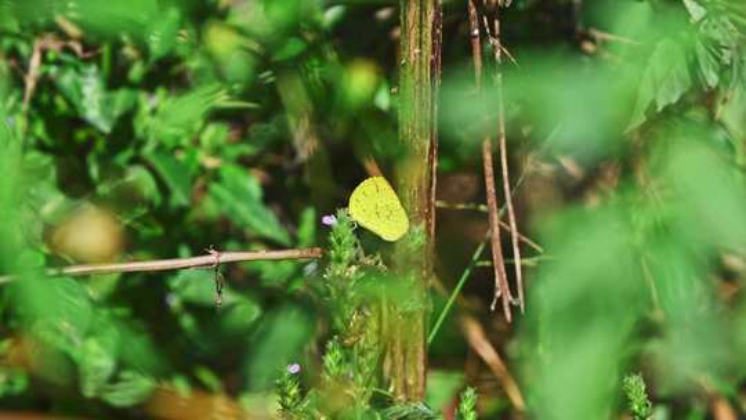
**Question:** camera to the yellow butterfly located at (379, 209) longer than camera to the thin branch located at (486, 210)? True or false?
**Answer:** false

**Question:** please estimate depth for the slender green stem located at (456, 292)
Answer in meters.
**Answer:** 0.649

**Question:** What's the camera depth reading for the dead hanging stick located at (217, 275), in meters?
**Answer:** 0.605

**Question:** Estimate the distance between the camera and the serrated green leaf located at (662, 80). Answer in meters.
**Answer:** 0.642

